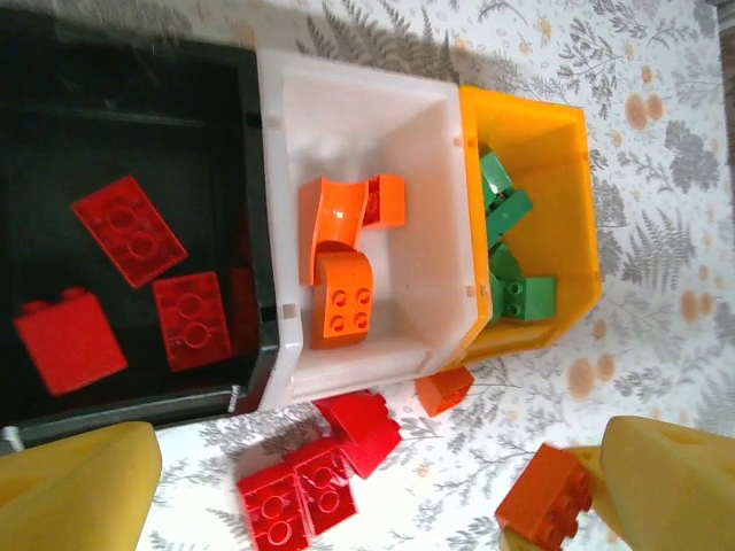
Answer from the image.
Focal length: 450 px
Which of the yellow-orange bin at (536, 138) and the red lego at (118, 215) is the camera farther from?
The yellow-orange bin is the more distant one.

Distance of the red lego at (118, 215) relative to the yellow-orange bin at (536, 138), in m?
The distance is about 0.287 metres.

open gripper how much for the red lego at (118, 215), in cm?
3.2 centimetres, roughly.

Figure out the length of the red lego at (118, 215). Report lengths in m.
Looks like 0.049 metres.

